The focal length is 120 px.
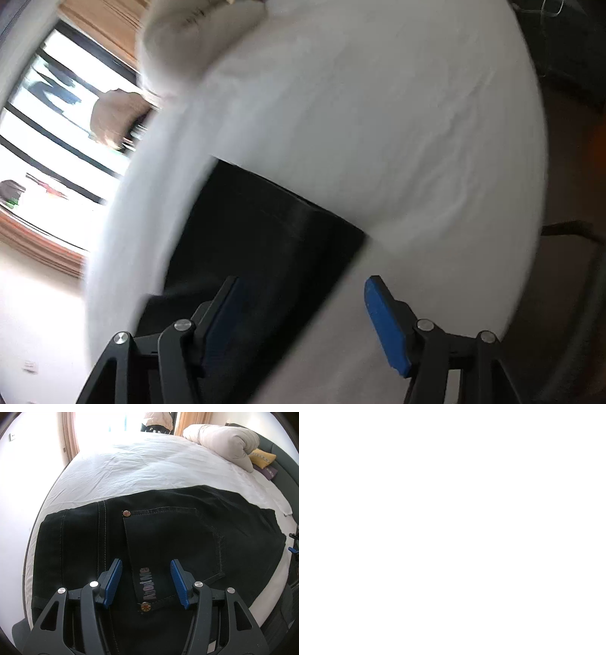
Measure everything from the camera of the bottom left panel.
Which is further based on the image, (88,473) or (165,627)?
(88,473)

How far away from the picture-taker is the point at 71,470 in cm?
28.1

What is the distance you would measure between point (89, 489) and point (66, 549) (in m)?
0.154

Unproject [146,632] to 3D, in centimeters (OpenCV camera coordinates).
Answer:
(-0.2, 10.3, 8.8)

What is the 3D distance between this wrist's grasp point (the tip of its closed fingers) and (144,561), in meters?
0.005

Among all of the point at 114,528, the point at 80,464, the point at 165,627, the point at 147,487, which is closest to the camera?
the point at 165,627

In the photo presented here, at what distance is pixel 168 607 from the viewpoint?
0.347ft

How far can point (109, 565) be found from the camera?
0.123 m

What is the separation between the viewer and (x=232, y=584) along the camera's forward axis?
127 millimetres

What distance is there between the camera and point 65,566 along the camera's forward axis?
110 millimetres

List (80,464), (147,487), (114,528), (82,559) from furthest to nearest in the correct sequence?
(80,464)
(147,487)
(114,528)
(82,559)

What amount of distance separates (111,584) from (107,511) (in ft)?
0.344

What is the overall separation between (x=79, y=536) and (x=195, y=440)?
5.132 ft

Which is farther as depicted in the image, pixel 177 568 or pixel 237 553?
pixel 237 553

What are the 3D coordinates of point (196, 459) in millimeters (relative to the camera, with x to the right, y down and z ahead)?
(234, -351, 438)

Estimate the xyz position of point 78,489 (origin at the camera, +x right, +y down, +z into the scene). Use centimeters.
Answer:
(-15.8, -9.9, 21.7)

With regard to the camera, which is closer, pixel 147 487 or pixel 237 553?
pixel 237 553

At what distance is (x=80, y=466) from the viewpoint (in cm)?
29.2

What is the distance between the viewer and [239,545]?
164mm

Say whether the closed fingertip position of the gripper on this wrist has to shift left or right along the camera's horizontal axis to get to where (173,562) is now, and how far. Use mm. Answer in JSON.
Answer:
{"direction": "right", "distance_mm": 26}

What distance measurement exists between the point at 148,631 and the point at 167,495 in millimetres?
200

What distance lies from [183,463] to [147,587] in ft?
1.415

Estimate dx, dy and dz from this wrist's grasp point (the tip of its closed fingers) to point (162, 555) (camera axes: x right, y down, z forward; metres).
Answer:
(0.018, -0.009, 0.006)

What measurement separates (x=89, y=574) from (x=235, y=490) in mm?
488

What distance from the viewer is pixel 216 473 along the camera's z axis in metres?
0.378

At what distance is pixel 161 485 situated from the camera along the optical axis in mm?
249

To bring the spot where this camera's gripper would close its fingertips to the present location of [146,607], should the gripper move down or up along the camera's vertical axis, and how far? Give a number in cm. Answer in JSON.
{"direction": "down", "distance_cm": 4.3}
